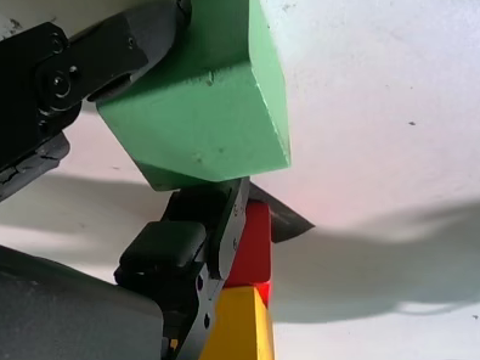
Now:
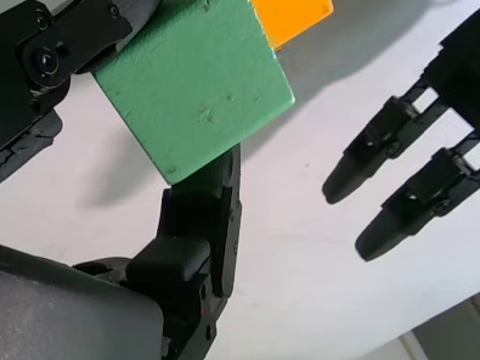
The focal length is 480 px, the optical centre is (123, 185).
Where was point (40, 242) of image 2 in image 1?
hidden
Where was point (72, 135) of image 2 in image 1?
hidden
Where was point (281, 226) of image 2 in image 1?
out of view
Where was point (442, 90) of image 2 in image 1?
out of view
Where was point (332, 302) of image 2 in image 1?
out of view
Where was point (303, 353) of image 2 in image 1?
out of view
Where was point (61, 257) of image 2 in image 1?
hidden
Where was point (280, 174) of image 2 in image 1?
out of view
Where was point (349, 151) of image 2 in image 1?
out of view
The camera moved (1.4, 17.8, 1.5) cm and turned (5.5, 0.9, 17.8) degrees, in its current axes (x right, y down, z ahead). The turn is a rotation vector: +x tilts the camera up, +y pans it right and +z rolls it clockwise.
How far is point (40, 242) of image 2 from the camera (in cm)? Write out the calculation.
Same point in image 1: hidden, so can't triangulate
Depth ≈ 43.4 cm
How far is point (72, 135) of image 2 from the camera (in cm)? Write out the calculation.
Same point in image 1: hidden, so can't triangulate
Depth ≈ 34.8 cm
